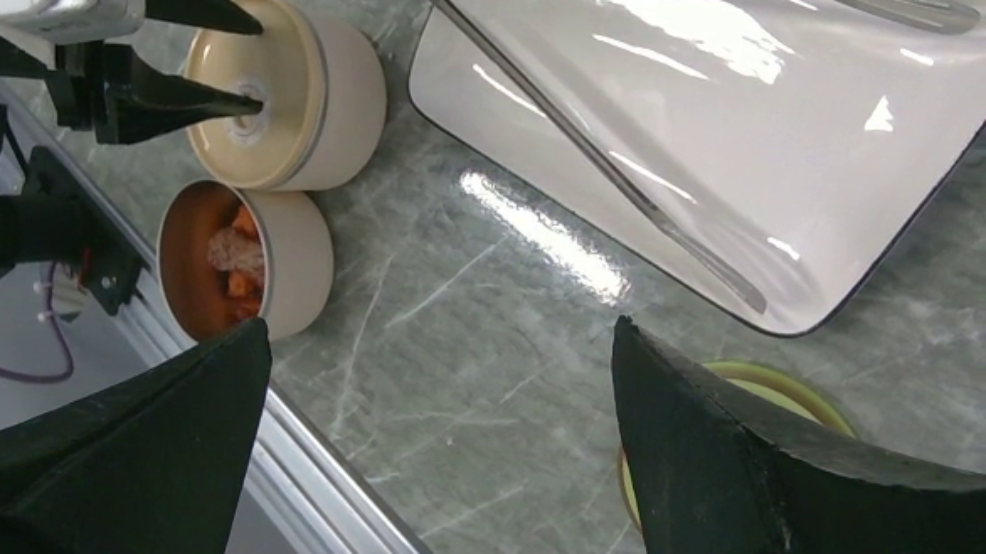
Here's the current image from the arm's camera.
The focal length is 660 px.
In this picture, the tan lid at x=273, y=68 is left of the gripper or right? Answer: Pretty sure it's left.
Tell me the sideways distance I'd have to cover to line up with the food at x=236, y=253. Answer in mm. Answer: Roughly 153 mm to the left.
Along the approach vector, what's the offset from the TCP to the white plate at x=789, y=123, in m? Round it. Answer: Estimated 0.15 m.
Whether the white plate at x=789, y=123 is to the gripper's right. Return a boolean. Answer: true
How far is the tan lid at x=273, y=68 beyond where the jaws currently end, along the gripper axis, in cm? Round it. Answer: Close to 24 cm.
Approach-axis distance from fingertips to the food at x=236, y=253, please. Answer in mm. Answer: 214 mm or so.
